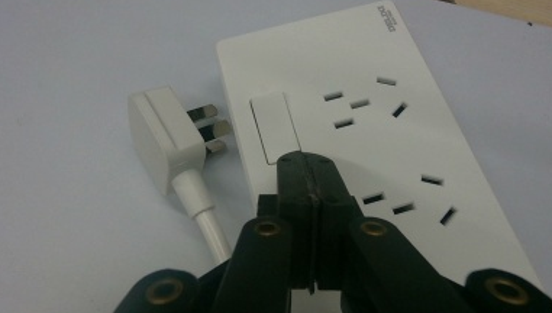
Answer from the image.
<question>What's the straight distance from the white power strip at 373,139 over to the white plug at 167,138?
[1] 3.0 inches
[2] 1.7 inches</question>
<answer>1</answer>
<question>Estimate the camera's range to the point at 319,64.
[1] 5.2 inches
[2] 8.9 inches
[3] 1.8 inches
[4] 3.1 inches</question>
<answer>1</answer>
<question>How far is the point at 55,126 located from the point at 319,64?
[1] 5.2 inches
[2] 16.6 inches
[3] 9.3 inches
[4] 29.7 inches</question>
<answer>1</answer>
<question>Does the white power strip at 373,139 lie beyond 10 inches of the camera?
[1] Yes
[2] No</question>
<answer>2</answer>
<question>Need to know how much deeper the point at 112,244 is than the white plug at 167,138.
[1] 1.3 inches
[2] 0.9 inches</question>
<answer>2</answer>
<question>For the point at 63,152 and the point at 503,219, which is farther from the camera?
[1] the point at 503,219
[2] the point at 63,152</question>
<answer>2</answer>
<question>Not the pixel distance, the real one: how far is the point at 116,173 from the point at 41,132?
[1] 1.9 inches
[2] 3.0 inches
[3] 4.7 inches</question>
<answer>1</answer>
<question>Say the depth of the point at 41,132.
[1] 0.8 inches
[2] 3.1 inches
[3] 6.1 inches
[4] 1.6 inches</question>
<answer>3</answer>
